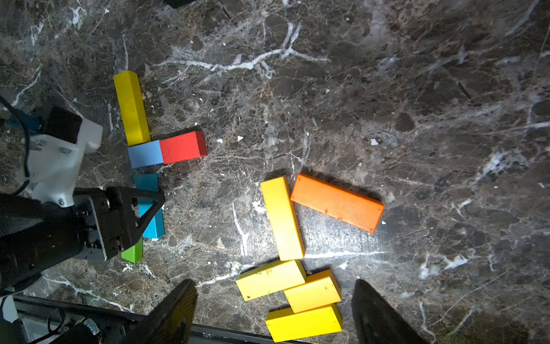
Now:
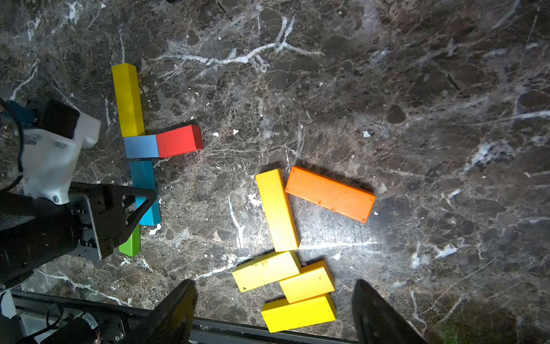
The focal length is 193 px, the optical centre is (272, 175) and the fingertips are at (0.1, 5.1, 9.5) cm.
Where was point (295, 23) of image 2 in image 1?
[301, 29]
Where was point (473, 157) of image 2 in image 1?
[484, 167]
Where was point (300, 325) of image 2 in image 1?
[305, 335]
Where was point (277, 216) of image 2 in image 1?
[282, 224]
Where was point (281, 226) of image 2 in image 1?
[286, 234]
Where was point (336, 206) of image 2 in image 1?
[342, 215]
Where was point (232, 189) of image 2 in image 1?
[236, 196]
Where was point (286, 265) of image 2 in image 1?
[290, 273]
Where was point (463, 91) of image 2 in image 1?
[474, 99]
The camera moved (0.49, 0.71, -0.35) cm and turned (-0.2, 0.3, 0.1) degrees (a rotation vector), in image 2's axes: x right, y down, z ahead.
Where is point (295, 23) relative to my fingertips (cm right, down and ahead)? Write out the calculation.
Same point in image 1: (301, 29)
Lens distortion: small
With the camera's turn undone = (301, 29) rotated by (0.2, -0.3, -0.1) degrees = (300, 28)
Shift in x = 300 - 295 = 5 px, too small to triangulate
Depth by eye: about 19.8 cm
Right of the camera: about 2.4 cm
Down from the camera: about -14.6 cm
Offset = (right, down, depth) - fingertips = (2.4, -14.6, 19.8) - (0.1, 5.1, 9.5) = (2.3, -19.7, 10.3) cm
Between the fingers? no
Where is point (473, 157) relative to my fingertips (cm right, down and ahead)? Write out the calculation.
Same point in image 1: (484, 167)
Lens distortion: small
With the camera's turn undone = (484, 167) rotated by (0.2, -0.3, -0.1) degrees = (482, 166)
Shift in x = 482 - 473 = 9 px, too small to triangulate
Depth by eye: about 17.2 cm
Right of the camera = (x - centre x) * depth / focal length = (473 - 272) * 17.2 / 193 = 17.9 cm
Down from the camera = (y - centre y) * depth / focal length = (157 - 175) * 17.2 / 193 = -1.6 cm
Offset = (right, down, depth) - fingertips = (17.9, -1.6, 17.2) - (0.1, 5.1, 9.5) = (17.8, -6.7, 7.7) cm
Between the fingers? no
